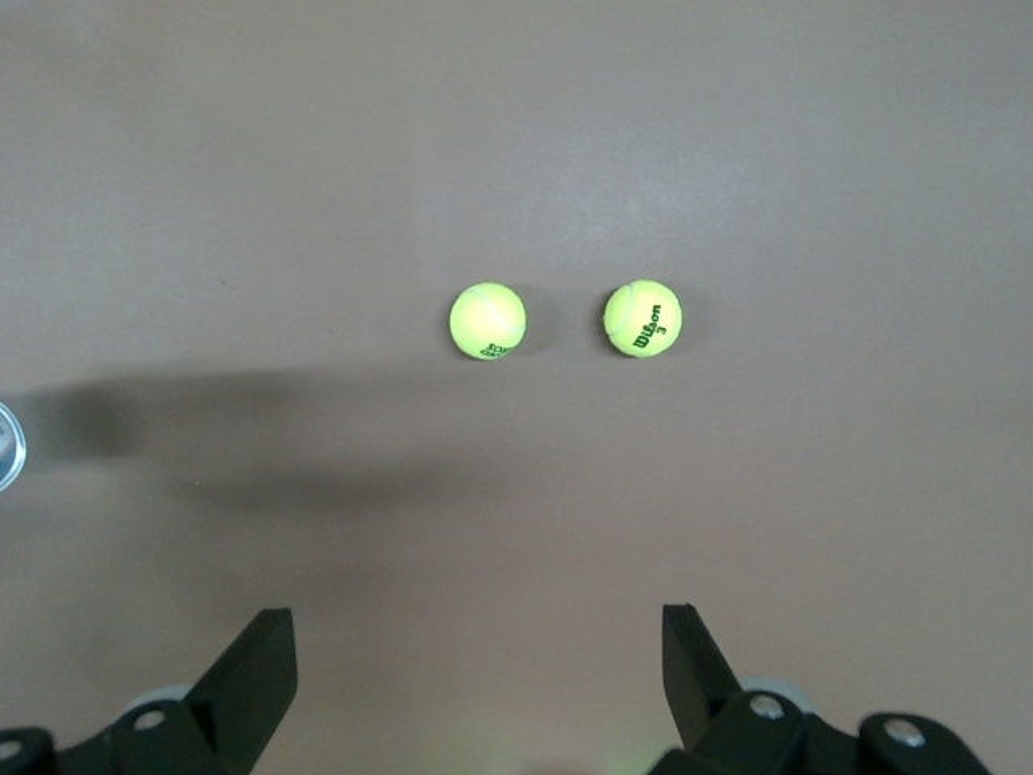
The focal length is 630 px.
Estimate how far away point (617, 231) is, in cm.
57.6
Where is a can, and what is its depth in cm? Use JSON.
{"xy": [12, 436], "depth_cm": 56.8}
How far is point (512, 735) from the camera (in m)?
0.67
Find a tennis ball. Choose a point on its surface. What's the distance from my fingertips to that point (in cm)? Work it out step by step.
Where the fingertips would meet: at (479, 617), depth ≈ 16.4 cm
Tennis ball: at (489, 318), depth ≈ 53.1 cm
Ahead = object depth - fingertip depth = 53.1 - 16.4 = 36.7 cm
Right of the fingertips ≈ -1.5 cm
Down from the fingertips ≈ -12.0 cm
Total distance = √(ahead² + right² + down²) = √(36.7² + (-1.5)² + (-12.0)²) = 38.6 cm
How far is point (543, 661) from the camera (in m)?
0.65
